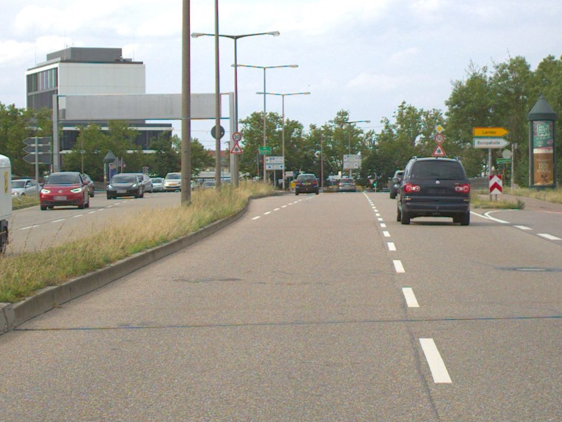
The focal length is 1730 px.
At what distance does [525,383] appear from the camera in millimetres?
12039

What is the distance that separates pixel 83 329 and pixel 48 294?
53.0 inches

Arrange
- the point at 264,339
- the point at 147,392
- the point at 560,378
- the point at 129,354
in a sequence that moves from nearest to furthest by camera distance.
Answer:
the point at 147,392, the point at 560,378, the point at 129,354, the point at 264,339

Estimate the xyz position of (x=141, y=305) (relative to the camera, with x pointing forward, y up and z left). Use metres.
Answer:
(17.94, -0.97, 1.44)

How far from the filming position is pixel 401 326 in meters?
16.0

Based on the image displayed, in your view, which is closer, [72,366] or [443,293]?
[72,366]

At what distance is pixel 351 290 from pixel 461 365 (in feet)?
25.5

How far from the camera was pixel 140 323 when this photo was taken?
1586 centimetres

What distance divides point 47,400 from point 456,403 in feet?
8.50

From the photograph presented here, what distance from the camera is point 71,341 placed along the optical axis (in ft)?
46.9

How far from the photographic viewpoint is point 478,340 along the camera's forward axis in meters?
15.0

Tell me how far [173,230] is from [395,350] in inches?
542

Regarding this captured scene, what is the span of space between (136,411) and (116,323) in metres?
5.41

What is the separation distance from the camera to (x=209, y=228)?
33613 millimetres

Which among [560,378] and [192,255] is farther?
[192,255]

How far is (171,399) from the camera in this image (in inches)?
436

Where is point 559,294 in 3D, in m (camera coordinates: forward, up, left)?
(20.60, -0.98, -3.32)

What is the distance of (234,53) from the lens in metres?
75.3

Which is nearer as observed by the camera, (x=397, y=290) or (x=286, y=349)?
(x=286, y=349)

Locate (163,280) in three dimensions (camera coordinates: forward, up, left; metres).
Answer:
(21.52, -0.86, 1.46)

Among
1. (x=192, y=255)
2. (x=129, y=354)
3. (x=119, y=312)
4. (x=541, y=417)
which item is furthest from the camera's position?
(x=192, y=255)

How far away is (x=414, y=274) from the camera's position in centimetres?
2402

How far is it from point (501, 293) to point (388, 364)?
7.78 meters
